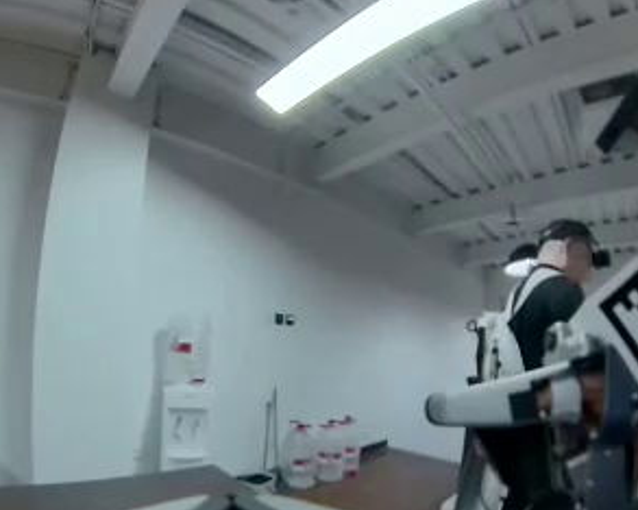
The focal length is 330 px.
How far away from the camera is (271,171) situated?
2.672 meters

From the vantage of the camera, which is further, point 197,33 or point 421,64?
point 421,64

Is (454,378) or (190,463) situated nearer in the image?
(190,463)

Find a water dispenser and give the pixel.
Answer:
(186,397)

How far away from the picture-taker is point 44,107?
4.997 ft

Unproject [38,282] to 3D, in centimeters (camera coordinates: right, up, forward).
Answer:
(-133.6, -6.6, 120.5)

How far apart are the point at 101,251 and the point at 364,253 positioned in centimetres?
254.7

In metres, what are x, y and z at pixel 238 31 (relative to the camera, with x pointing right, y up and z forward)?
(-0.388, 1.347, 1.819)

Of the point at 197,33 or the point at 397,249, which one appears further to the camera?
the point at 397,249

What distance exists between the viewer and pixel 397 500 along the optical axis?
6.781ft

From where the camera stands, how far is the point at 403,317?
3.833 m

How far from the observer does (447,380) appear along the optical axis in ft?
14.762

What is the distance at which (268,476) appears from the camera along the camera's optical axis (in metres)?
1.932

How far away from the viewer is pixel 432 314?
14.229 feet

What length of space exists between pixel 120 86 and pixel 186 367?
171.9cm

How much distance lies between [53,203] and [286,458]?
2.360 m

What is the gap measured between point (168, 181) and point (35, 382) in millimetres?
1519

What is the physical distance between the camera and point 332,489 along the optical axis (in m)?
2.174
